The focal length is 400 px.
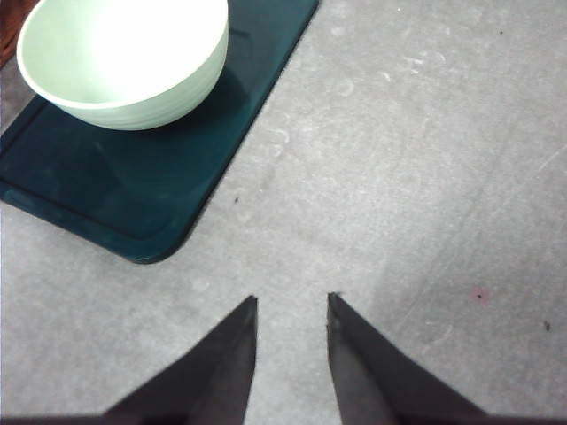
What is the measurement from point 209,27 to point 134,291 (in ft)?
0.60

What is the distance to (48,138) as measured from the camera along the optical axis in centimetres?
29.0

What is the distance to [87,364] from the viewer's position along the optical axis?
0.23 m

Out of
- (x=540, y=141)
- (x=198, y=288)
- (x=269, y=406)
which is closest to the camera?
(x=269, y=406)

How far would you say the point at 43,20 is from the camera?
25.9 cm

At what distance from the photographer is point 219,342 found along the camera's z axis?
3.65 inches

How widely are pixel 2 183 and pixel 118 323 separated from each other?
134 millimetres

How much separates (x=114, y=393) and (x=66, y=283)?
75 mm

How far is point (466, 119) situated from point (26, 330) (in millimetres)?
311

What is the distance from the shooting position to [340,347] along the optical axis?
0.325 ft

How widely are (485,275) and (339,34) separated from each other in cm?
20.9

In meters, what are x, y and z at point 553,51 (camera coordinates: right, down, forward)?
(0.193, -0.117, 0.295)

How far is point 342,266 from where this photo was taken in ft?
0.79

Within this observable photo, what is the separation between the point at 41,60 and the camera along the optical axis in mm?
254

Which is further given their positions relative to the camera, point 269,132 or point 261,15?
point 261,15

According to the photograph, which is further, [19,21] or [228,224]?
[19,21]

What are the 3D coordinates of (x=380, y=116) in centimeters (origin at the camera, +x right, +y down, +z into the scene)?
(6.3, -6.7, 28.2)

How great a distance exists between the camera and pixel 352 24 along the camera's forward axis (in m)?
0.32

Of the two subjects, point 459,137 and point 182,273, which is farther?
point 459,137

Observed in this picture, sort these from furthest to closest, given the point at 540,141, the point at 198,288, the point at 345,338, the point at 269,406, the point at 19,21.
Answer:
the point at 19,21 → the point at 540,141 → the point at 198,288 → the point at 269,406 → the point at 345,338

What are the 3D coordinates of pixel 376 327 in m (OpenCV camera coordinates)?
(0.048, 0.065, 0.227)

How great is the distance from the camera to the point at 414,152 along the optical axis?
26.9 cm

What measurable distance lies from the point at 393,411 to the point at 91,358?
21.5 cm
